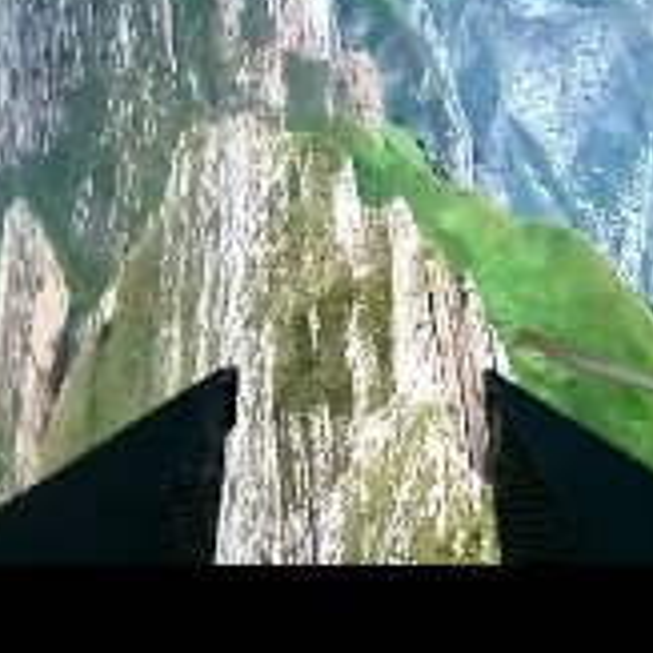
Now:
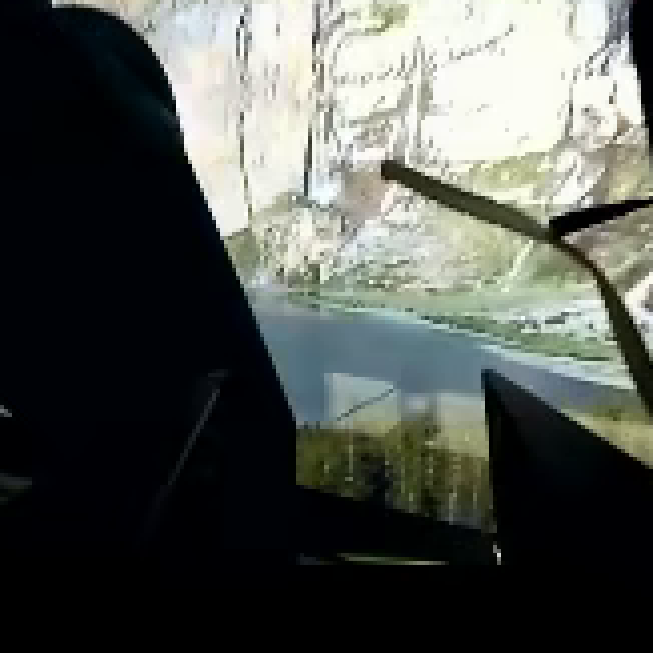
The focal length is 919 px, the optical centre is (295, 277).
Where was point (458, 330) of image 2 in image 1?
hidden
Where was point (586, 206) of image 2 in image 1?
out of view
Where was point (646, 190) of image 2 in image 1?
out of view
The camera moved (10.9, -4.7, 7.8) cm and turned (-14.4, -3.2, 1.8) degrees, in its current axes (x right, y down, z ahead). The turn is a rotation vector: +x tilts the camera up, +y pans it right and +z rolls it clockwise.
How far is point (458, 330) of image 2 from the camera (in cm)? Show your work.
Same point in image 1: hidden, so can't triangulate
Estimated depth ≈ 40.4 cm
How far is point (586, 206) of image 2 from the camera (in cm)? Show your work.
Same point in image 1: out of view, so can't triangulate
Estimated depth ≈ 37.1 cm
